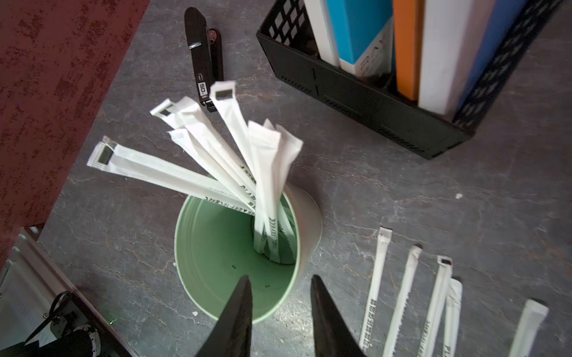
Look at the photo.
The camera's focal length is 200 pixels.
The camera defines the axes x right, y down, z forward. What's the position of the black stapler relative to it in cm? (-12.8, -20.8, 32.6)
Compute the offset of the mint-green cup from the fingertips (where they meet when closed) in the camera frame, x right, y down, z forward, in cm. (-6.5, 2.4, 10.3)
